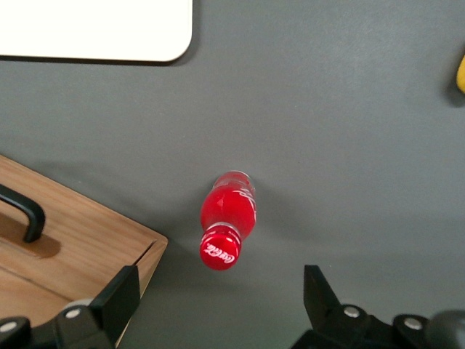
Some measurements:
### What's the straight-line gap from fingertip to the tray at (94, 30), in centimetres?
33.4

